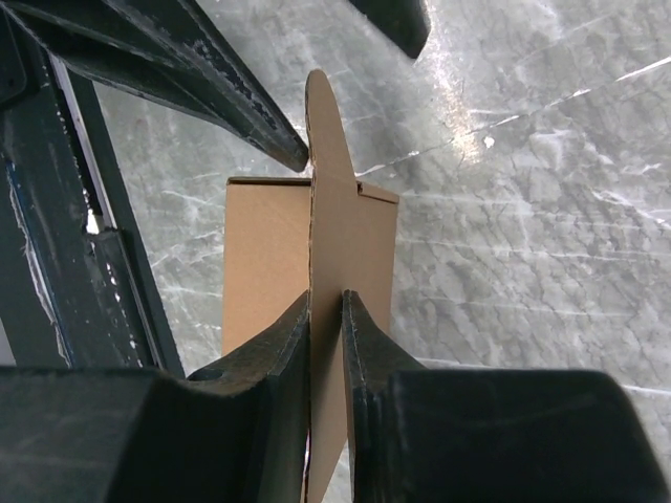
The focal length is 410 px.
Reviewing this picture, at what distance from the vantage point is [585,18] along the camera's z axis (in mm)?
232

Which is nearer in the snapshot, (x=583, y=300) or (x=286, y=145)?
(x=286, y=145)

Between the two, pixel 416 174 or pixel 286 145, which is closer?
pixel 286 145

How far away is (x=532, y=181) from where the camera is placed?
0.803 feet

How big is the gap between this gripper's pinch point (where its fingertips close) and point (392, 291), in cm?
12.5

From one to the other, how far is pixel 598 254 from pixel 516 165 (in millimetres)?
70

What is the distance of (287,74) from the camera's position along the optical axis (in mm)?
275

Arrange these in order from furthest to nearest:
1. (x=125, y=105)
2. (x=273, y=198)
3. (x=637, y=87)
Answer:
1. (x=125, y=105)
2. (x=637, y=87)
3. (x=273, y=198)

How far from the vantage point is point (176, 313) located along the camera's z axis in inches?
12.10

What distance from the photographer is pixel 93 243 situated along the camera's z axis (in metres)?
0.320

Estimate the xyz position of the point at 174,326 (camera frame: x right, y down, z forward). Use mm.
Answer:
(-127, 58, 308)

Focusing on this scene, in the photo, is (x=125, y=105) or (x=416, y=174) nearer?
(x=416, y=174)

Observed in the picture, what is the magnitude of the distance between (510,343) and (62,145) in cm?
35.9

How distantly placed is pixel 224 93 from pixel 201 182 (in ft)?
0.677

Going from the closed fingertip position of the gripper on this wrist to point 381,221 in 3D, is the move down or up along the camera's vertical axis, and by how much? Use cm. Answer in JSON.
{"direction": "up", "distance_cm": 3.3}

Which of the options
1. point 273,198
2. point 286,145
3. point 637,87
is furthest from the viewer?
point 637,87

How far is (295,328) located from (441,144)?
188 millimetres

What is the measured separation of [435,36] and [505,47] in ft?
0.139

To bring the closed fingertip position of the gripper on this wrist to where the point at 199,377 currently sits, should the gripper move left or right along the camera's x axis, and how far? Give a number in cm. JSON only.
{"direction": "left", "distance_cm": 2.0}

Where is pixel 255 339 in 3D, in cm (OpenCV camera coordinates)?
(-2.1, 2.1, 9.6)

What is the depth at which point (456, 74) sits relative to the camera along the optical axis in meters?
0.250

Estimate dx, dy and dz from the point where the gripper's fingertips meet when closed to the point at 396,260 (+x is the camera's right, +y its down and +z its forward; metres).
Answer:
(0.040, -0.011, 0.117)

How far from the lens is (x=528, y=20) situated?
23.9 cm

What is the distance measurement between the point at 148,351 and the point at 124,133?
0.168m

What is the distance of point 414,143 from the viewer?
25.9 cm

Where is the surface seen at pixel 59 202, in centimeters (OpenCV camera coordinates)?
(-22.6, -3.7, 32.4)

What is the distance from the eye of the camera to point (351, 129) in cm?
26.8
